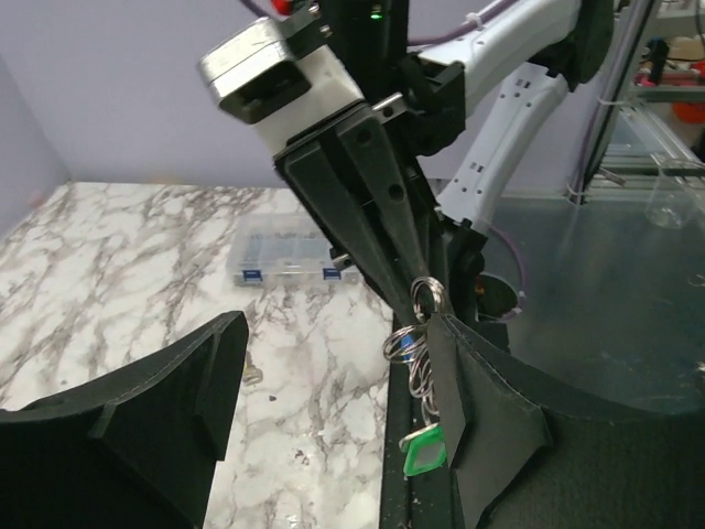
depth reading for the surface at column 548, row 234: 732 millimetres.
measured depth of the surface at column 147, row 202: 839 millimetres.
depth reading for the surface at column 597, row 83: 679 millimetres.
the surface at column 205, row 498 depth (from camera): 111 millimetres.
